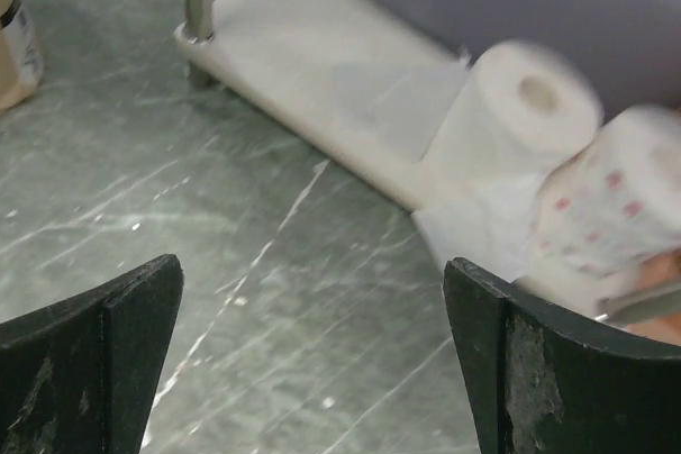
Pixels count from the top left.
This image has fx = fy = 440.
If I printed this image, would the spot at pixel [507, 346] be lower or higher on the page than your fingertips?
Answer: lower
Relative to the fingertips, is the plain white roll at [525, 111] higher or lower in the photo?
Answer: higher
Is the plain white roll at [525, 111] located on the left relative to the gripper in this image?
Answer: no
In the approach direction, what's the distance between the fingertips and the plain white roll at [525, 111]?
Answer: 19.1 centimetres
